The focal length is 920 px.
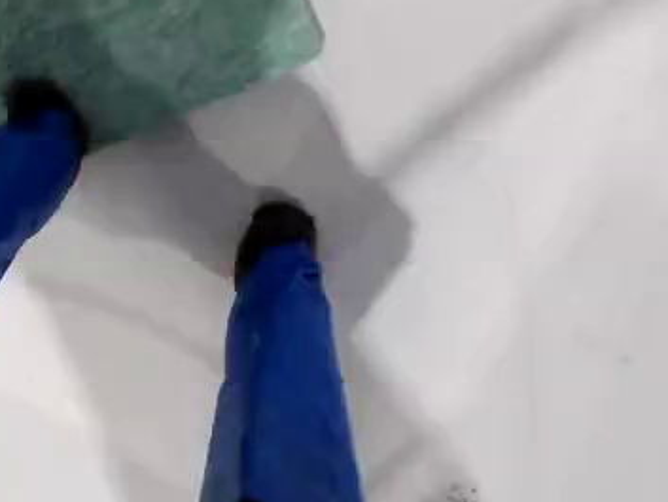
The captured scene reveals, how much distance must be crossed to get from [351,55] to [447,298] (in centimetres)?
6.1

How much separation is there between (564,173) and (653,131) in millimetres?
18

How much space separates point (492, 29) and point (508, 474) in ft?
0.37

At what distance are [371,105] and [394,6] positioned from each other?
21 millimetres

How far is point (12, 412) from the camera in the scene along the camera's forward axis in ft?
0.89

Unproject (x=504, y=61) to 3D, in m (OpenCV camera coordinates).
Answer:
(0.034, -0.038, 0.195)

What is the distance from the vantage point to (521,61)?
19.4 centimetres

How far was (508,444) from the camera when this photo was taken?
0.779ft

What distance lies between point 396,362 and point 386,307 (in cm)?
1.6

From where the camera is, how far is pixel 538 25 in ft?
0.63

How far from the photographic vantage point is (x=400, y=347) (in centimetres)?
23.2

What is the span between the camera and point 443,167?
0.21 m

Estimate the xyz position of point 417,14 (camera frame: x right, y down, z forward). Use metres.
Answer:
(0.016, -0.047, 0.194)

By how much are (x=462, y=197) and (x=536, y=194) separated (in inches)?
0.61

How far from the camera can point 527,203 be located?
20.8cm

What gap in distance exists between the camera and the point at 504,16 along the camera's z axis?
0.19 meters

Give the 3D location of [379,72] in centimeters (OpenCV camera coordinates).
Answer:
(0.9, -3.7, 20.1)

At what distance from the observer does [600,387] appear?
224 mm
